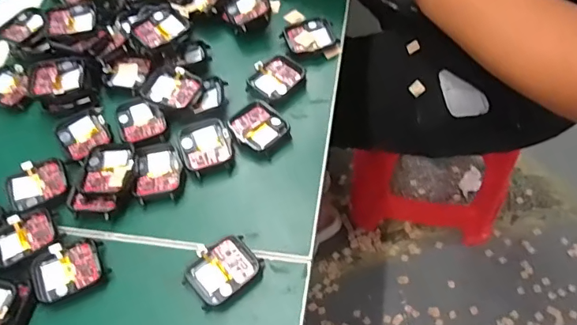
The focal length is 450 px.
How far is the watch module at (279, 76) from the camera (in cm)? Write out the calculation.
Opposite edges: (247, 79), (305, 79)
Physical size ≈ 4.8 cm
Size in the image = 305 − 247 = 58 px
Depth = focal length × physical size / size in the image = 450 × 4.8 / 58 = 37.2 cm
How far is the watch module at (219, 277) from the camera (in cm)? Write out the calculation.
Opposite edges: (203, 308), (261, 259)
Physical size ≈ 5.0 cm
Size in the image = √((261 − 203)² + (308 − 259)²) = 76 px
Depth = focal length × physical size / size in the image = 450 × 5.0 / 76 = 29.6 cm
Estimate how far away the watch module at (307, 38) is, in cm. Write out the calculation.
Opposite edges: (282, 37), (337, 38)
Physical size ≈ 4.9 cm
Size in the image = √((337 − 282)² + (38 − 37)²) = 55 px
Depth = focal length × physical size / size in the image = 450 × 4.9 / 55 = 40.1 cm
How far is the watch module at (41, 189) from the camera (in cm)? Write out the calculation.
Opposite edges: (6, 186), (68, 186)
Physical size ≈ 4.6 cm
Size in the image = 68 − 6 = 62 px
Depth = focal length × physical size / size in the image = 450 × 4.6 / 62 = 33.4 cm
